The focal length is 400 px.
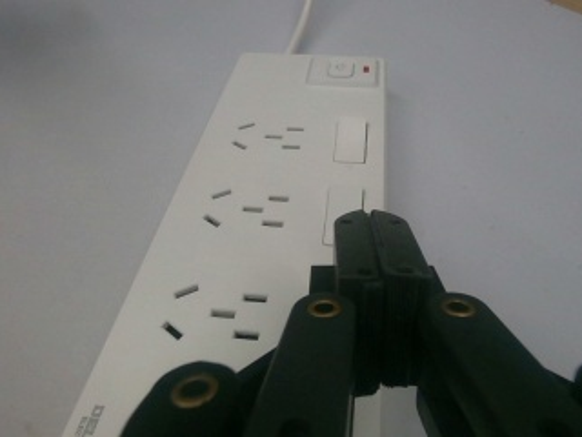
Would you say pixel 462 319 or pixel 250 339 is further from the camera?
pixel 250 339

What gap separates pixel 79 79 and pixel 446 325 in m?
0.291

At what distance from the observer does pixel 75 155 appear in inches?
8.81

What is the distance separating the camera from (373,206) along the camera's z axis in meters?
0.155

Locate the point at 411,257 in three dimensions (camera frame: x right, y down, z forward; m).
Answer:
(0.025, 0.008, 0.080)

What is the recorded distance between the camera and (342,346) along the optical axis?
2.41 inches

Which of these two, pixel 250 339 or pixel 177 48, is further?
pixel 177 48

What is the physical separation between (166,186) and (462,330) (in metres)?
0.171

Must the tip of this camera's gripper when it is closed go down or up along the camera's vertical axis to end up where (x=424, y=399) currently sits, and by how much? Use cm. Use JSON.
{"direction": "down", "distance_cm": 2.7}

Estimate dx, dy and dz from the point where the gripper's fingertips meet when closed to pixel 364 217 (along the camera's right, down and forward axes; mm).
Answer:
(2, -7, -2)

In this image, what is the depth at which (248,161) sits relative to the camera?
0.582 ft

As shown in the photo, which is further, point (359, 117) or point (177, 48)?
point (177, 48)

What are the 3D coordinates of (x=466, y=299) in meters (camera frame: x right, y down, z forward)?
(0.032, 0.015, 0.070)

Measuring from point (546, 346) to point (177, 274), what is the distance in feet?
0.446

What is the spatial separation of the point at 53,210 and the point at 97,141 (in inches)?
2.04

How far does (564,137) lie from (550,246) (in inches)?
3.27

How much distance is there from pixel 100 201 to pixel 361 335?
0.546ft

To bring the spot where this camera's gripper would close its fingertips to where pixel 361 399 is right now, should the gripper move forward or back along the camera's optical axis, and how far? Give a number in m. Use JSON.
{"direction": "back", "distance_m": 0.022}

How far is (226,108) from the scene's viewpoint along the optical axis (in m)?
0.204

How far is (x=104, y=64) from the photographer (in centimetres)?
28.6

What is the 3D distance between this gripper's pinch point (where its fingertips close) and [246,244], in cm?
5.0

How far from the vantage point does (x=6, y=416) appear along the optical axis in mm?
139

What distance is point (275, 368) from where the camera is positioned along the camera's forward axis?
5.8cm

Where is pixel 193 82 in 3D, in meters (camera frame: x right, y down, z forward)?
(-0.063, -0.089, 0.266)

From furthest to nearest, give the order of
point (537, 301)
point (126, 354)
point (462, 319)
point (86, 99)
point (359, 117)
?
point (86, 99), point (359, 117), point (537, 301), point (126, 354), point (462, 319)

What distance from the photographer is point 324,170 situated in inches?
6.69

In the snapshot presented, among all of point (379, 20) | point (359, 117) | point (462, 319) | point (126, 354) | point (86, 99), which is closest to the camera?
point (462, 319)
